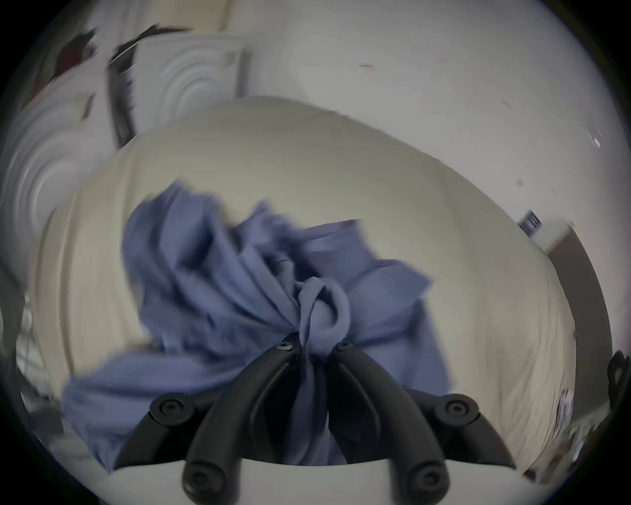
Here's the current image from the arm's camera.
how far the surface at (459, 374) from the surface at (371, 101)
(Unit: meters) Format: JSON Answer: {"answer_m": 0.969}
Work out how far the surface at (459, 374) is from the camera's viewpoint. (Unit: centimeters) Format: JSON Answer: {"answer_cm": 14.9}
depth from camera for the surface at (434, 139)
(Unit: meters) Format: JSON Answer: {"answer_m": 0.646}
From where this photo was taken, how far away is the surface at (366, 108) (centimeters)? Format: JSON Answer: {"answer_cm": 66.9}
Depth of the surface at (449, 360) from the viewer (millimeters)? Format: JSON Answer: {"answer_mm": 158}
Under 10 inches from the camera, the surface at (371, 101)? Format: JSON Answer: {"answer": false}
